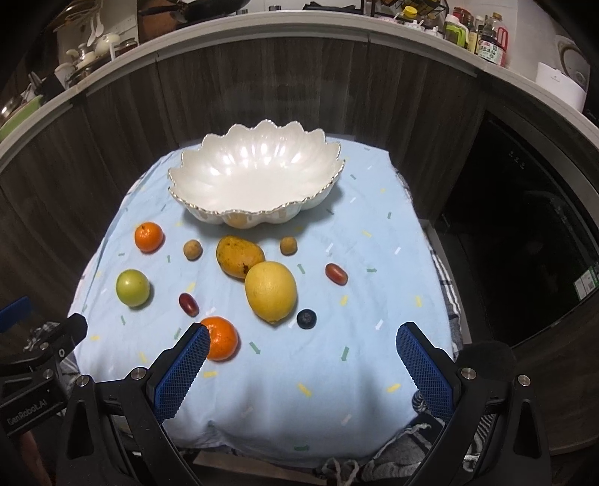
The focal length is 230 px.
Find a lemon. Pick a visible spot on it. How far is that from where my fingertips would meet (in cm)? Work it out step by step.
Where the fingertips would meet: pixel (304, 320), depth ≈ 12.9 cm
Lemon: pixel (271, 291), depth ≈ 21.8 cm
Forward = object depth - fingertip depth = 21.8 - 12.9 = 8.9 cm
Right of the fingertips ≈ -3.1 cm
Down from the fingertips ≈ -0.4 cm
Distance = sqrt(forward^2 + right^2 + down^2) = sqrt(8.9^2 + (-3.1)^2 + (-0.4)^2) = 9.4 cm
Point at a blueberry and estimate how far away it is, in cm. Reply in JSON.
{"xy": [306, 317], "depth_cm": 23.7}
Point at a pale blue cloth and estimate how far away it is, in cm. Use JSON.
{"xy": [292, 404], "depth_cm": 18.9}
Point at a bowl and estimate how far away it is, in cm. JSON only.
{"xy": [246, 178], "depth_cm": 39.4}
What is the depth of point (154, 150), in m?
0.622
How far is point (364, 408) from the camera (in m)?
0.185
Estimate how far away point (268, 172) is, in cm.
40.3
